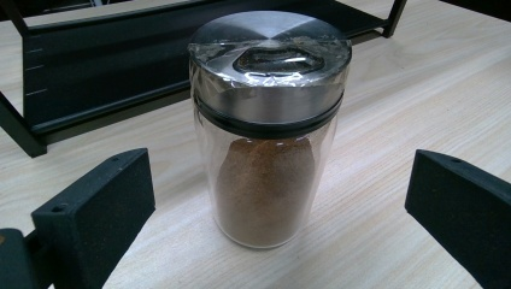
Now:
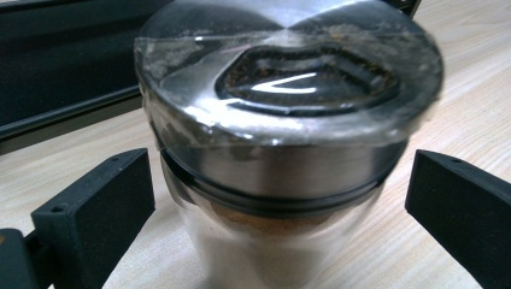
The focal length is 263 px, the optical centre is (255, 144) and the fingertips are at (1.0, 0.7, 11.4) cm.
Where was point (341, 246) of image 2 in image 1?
[323, 208]
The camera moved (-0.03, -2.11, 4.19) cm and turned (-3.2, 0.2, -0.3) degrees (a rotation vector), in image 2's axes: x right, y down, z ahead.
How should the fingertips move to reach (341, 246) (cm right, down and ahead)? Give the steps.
Same point in image 1: (323, 208)
Lens distortion: small
Corrected for the turn = (323, 208) rotated by (3.2, -0.2, 0.3) degrees = (321, 193)
Disparity in y = 193 − 246 = -53 px
Pixels from centre = 193 − 144 = 49 px
Depth = (focal length × move down − pixels from centre × move ahead) / disparity = (263 × (-2.11) − 49 × 4.19) / (-53) = (-554.93 − 205.31) / (-53) = -760.24 / (-53) = 14.3 cm
Right of the camera = (x − centre x) × depth / focal length = (341 − 255) × 14.3 / 263 = 4.7 cm
Down from the camera = (y − centre y) × depth / focal length = (246 − 144) × 14.3 / 263 = 5.5 cm
From the fingertips = (right, down, depth) − fingertips = (4.7, 5.5, 14.3) − (1.0, 0.7, 11.4) = (3.7, 4.8, 2.9) cm
Between the fingers? no
